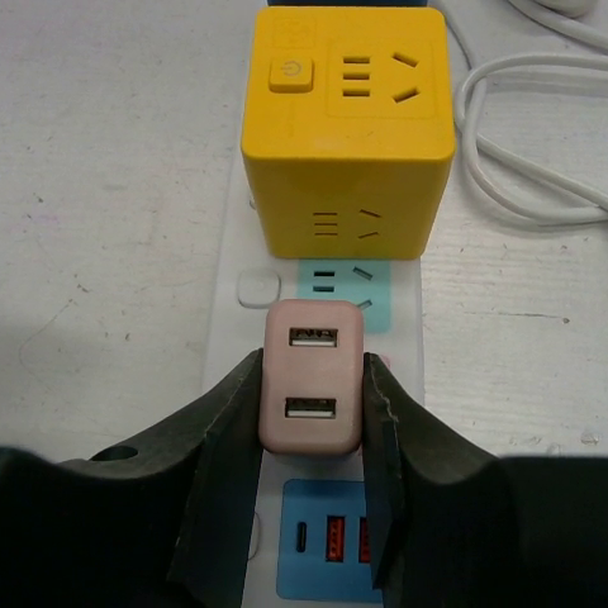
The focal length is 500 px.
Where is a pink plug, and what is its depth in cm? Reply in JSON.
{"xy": [310, 367], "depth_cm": 12.2}
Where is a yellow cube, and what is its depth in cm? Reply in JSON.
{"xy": [348, 89], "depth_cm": 13.7}
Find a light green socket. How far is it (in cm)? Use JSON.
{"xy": [329, 272], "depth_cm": 17.9}
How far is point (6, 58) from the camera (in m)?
0.271
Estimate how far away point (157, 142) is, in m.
0.245
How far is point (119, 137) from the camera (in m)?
0.247
